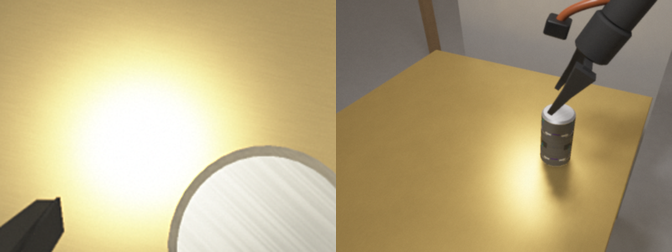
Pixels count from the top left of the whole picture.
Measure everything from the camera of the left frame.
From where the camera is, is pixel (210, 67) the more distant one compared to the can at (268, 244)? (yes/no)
Yes
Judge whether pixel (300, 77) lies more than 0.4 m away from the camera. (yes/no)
No
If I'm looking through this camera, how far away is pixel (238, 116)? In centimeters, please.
Roughly 27.7 cm
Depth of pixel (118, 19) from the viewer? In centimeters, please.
Roughly 30.2 cm
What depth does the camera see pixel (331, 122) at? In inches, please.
Roughly 10.4 in
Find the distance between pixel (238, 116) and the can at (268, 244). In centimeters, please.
Roughly 13.8 cm
